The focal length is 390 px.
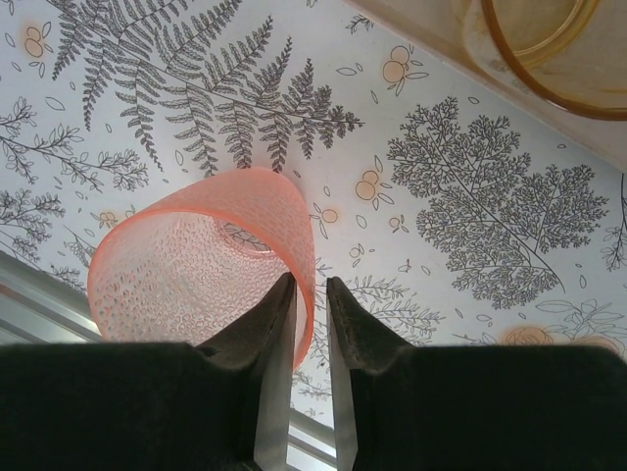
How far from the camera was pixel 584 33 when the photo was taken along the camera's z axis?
0.165m

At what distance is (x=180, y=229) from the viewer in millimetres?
182

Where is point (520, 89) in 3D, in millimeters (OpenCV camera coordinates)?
(96, -67, 178)

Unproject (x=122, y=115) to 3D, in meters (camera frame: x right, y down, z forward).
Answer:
(-0.102, -0.063, 0.202)

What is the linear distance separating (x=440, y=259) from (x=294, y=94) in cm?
12.0

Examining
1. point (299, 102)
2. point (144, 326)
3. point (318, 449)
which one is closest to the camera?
point (144, 326)

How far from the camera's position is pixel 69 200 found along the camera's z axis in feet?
0.738

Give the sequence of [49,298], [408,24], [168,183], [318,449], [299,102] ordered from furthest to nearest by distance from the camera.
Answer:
[318,449]
[49,298]
[168,183]
[299,102]
[408,24]

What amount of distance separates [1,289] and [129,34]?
0.195 meters

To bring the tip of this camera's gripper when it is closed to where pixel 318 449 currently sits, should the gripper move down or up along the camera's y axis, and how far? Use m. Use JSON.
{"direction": "down", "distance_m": 0.145}

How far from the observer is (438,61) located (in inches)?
7.04

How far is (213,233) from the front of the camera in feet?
0.692

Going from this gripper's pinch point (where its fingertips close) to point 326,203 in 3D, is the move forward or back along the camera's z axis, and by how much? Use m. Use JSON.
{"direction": "forward", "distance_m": 0.062}

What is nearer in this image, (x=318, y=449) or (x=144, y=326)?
(x=144, y=326)

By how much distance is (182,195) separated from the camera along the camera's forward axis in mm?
137

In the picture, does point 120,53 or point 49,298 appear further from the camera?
point 49,298

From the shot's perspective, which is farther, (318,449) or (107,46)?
(318,449)

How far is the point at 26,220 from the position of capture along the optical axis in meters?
0.233

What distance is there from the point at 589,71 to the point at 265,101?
5.88 inches

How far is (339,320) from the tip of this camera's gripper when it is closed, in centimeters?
5.2

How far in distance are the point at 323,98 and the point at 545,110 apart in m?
0.105

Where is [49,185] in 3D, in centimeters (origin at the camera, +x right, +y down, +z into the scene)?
(-15.5, -2.8, 22.2)

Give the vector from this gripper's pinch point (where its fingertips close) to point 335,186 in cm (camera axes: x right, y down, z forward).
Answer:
(1.3, -4.4, 5.8)

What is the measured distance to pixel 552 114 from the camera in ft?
0.595

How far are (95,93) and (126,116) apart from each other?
1.9 cm

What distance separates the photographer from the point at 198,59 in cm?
18.7
